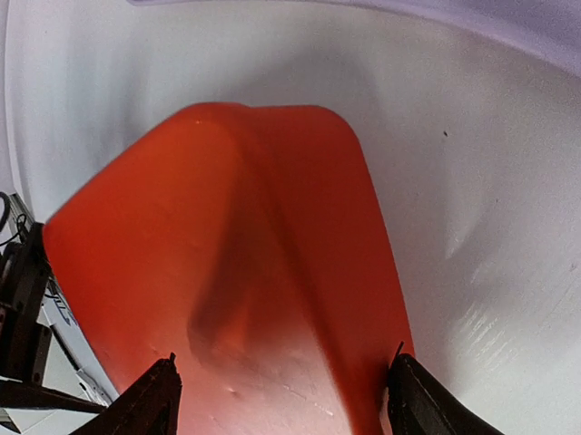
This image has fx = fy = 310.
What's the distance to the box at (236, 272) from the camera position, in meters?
Estimated at 0.081 m.
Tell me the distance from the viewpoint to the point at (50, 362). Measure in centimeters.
68.7 cm, roughly.
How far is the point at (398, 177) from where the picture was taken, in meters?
Close to 0.104 m.
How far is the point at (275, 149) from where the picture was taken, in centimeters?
It's about 7.4 cm away.
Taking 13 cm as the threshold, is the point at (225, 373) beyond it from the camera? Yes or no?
no
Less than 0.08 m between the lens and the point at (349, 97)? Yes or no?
no
